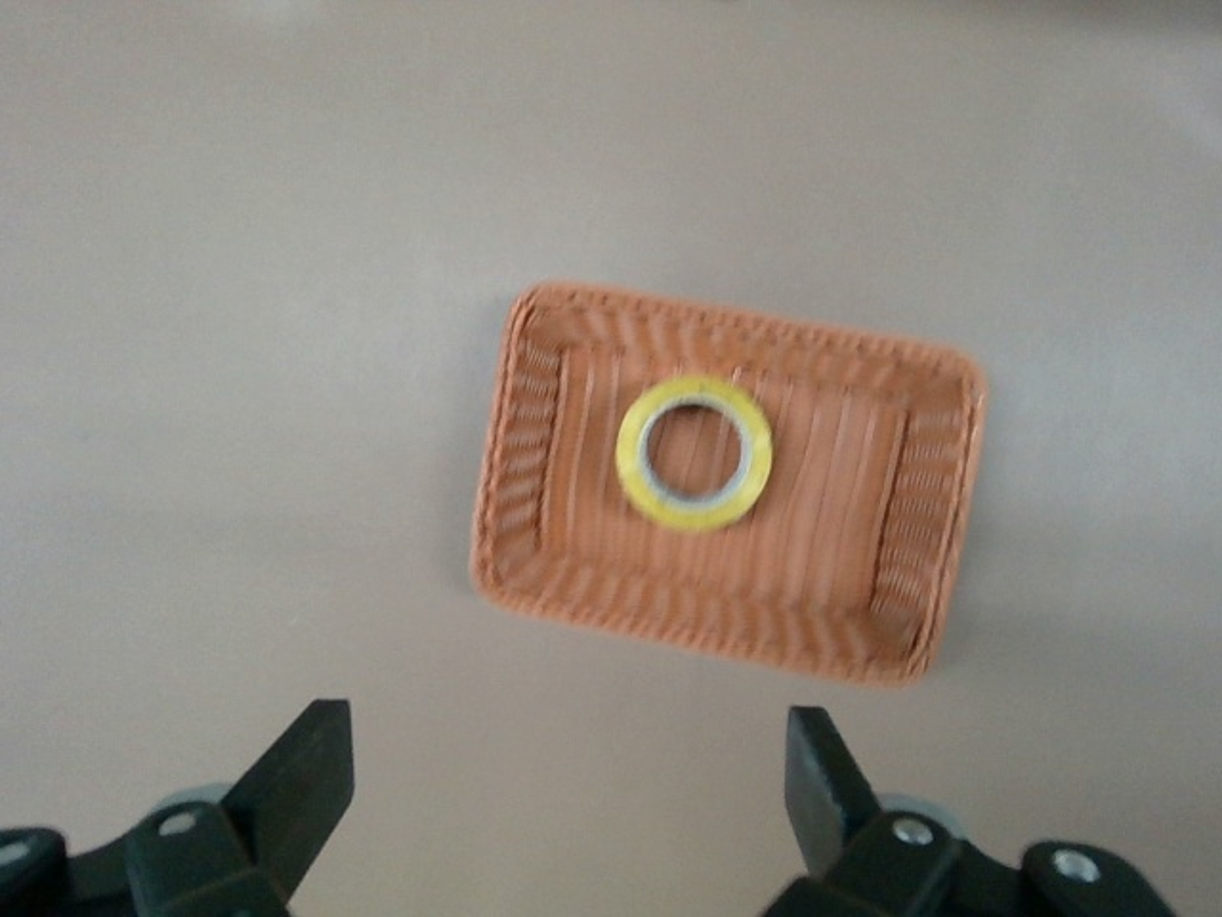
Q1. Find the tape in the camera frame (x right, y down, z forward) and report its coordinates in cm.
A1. (4.4, 3.3, 55.1)

